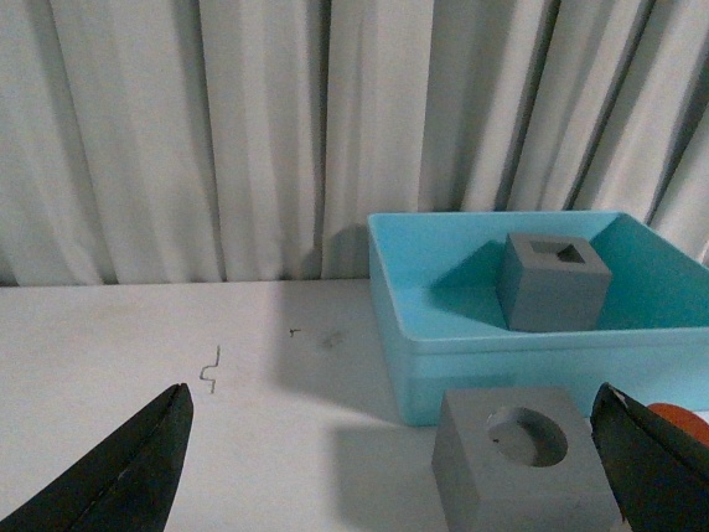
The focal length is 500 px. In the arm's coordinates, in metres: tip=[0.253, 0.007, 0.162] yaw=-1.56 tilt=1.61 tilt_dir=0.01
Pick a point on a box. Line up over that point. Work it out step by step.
Box: pixel (435, 351)
Spot straight below the gripper: below the image
Offset right in the image ≈ 0.073 m
Offset up in the image ≈ 0.229 m
Image right, in the arm's axes = (cos(yaw), sin(yaw)) = (cos(-1.56), sin(-1.56)) = (0.011, -1.000)
Image up, in the arm's axes = (-sin(yaw), cos(yaw)) = (1.000, 0.011)
Move = offset right * image right + offset up * image up = 0.073 * (0.011, -1.000) + 0.229 * (1.000, 0.011) = (0.230, -0.070) m
Goal = tip + move = (0.253, 0.007) + (0.230, -0.070) = (0.483, -0.063) m
Length of the move = sqrt(0.230^2 + (-0.070)^2) = 0.240 m
Lined up already (within 0.02 m)? 0.240 >= 0.02, so no
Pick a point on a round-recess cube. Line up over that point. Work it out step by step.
Round-recess cube: pixel (522, 492)
Spot straight below the gripper: below the image
Offset right in the image ≈ 0.105 m
Offset up in the image ≈ 0.115 m
Image right, in the arm's axes = (cos(yaw), sin(yaw)) = (cos(-1.56), sin(-1.56)) = (0.011, -1.000)
Image up, in the arm's axes = (-sin(yaw), cos(yaw)) = (1.000, 0.011)
Move = offset right * image right + offset up * image up = 0.105 * (0.011, -1.000) + 0.115 * (1.000, 0.011) = (0.116, -0.104) m
Goal = tip + move = (0.253, 0.007) + (0.116, -0.104) = (0.369, -0.097) m
Length of the move = sqrt(0.116^2 + (-0.104)^2) = 0.156 m
Lined up already (within 0.02 m)? 0.156 >= 0.02, so no
